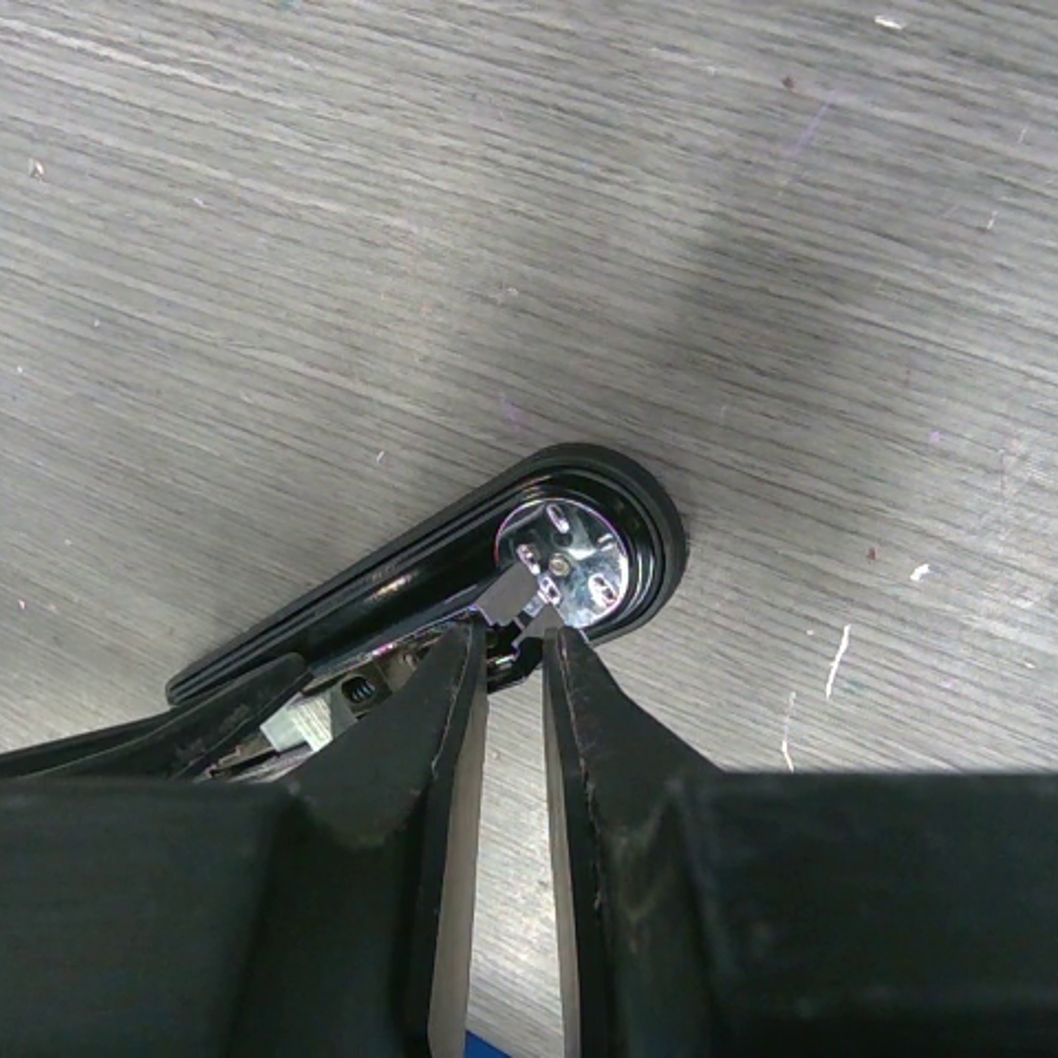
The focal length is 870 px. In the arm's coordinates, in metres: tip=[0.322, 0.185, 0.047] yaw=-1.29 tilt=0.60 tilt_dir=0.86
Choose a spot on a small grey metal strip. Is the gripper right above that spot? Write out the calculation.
Small grey metal strip: at (505, 596)
Going straight down, the gripper lands at: (547, 603)
Error right in the picture ≈ -0.007 m
Error up in the picture ≈ 0.002 m
Picture right, in the arm's axes = (cos(yaw), sin(yaw)) = (cos(-1.29), sin(-1.29)) = (0.277, -0.961)
Picture up, in the arm's axes = (-sin(yaw), cos(yaw)) = (0.961, 0.277)
Move = error right × picture right + error up × picture up = -0.007 × (0.277, -0.961) + 0.002 × (0.961, 0.277) = (0.000, 0.007) m
New position = tip + move = (0.322, 0.185) + (0.000, 0.007) = (0.322, 0.192) m
Distance to move = √(0.000² + 0.007²) = 0.007 m
Lined up (within 0.02 m)? 0.007 < 0.02, so yes
